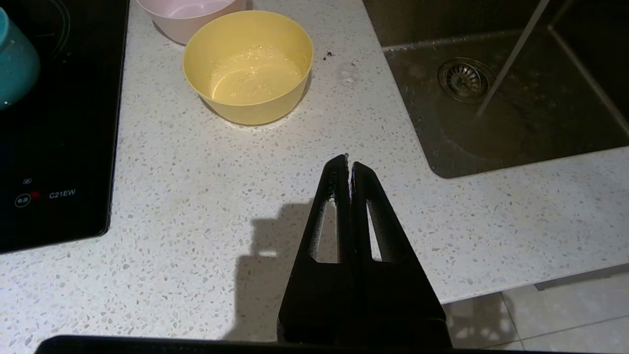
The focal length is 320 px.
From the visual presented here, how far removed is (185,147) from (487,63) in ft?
2.04

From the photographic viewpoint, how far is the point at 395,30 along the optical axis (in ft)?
2.03

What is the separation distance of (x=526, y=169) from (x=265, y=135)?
24.9 cm

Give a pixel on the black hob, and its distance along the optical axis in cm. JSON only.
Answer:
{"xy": [59, 147], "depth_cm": 29.5}

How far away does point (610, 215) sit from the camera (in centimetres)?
27.6

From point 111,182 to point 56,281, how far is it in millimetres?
89

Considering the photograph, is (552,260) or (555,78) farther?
(555,78)

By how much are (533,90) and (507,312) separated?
2.323 feet

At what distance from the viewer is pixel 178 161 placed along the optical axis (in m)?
0.30

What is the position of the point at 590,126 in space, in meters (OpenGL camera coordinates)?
(0.511, 0.111, -0.577)

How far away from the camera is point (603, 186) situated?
0.29 metres

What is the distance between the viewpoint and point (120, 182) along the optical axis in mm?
288

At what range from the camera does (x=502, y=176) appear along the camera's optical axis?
0.29 metres

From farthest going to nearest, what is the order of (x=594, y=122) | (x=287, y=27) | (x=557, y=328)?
1. (x=557, y=328)
2. (x=594, y=122)
3. (x=287, y=27)

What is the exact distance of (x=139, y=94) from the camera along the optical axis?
1.071 feet

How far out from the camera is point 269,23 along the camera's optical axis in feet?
1.04

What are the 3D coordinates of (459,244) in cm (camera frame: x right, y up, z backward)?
(12.2, -4.9, -26.5)

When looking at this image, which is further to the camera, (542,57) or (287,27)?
(542,57)

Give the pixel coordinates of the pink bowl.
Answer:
[188,15]

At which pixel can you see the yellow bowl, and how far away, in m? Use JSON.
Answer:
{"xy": [248, 64], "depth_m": 0.335}

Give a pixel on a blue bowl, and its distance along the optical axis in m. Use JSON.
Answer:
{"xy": [15, 64], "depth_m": 0.294}
